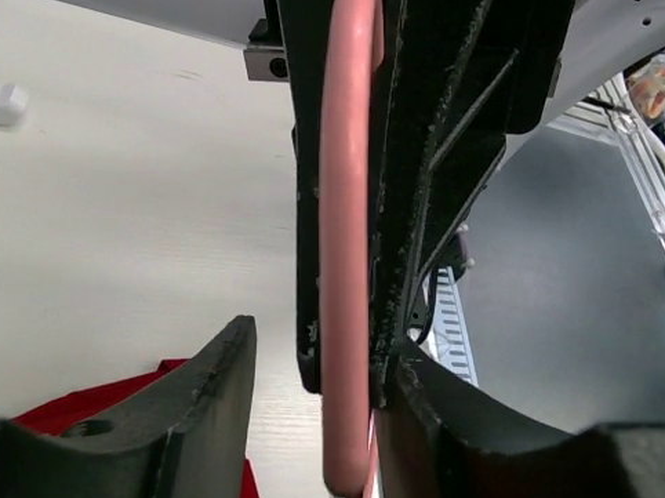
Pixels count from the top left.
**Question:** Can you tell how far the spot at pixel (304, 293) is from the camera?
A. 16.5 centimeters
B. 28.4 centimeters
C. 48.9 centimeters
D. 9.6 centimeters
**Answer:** D

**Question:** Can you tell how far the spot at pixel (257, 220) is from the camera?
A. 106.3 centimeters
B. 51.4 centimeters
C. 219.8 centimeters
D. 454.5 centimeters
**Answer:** B

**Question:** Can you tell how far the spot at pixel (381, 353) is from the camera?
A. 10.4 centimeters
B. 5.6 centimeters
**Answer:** A

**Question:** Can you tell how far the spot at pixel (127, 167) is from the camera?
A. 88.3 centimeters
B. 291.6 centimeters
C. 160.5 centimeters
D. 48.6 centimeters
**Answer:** D

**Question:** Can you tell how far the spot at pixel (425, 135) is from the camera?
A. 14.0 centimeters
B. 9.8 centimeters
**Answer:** B

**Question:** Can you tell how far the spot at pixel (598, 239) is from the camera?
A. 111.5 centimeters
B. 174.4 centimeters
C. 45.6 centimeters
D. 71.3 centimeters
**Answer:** D

